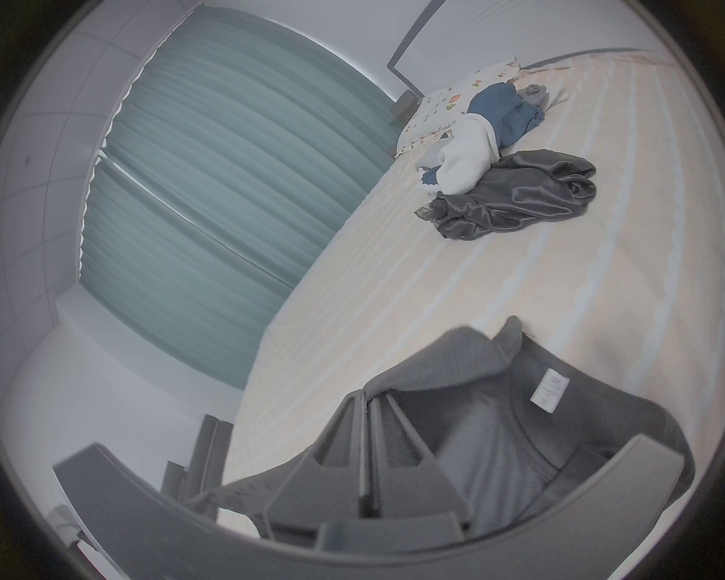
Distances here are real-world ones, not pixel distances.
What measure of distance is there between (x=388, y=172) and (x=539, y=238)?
3.338 feet

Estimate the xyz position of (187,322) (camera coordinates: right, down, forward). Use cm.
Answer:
(-170.5, 31.2, 150.9)

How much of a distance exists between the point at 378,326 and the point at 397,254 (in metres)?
0.18

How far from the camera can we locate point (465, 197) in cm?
25.3

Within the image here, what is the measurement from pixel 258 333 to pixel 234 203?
3.924 ft

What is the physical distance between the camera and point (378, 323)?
13.76 inches

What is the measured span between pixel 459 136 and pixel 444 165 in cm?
5.8

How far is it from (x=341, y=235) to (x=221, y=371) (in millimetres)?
2105

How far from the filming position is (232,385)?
1986 mm

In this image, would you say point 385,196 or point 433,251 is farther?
point 385,196

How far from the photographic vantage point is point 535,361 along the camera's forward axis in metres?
0.12

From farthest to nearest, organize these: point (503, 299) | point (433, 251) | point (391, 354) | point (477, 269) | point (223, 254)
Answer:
point (223, 254), point (433, 251), point (391, 354), point (477, 269), point (503, 299)

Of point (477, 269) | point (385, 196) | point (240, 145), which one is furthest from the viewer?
point (240, 145)

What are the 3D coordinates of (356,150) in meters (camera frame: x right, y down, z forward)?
(-0.046, -1.067, 1.302)

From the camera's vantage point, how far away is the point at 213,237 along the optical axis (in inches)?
51.27

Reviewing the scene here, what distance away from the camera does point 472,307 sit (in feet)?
0.70

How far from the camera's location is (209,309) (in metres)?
1.54

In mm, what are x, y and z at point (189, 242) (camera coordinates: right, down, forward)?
(-1418, -393, 1257)

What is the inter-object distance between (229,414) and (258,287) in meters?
1.57

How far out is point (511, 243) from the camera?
210mm

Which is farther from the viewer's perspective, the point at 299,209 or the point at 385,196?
the point at 299,209

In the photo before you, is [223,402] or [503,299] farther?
[223,402]

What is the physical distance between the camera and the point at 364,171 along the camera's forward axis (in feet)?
4.55
